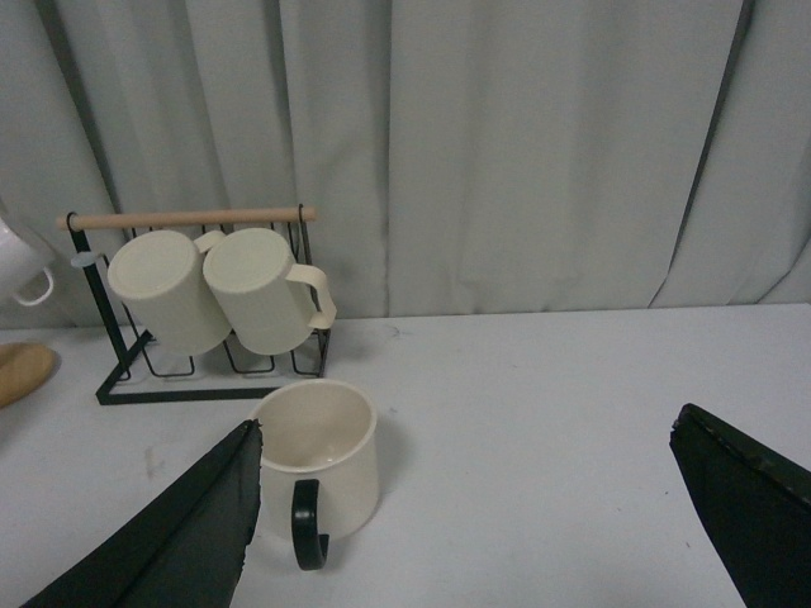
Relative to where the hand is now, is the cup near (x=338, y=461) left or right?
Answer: left
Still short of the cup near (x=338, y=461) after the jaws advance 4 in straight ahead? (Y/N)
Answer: Y
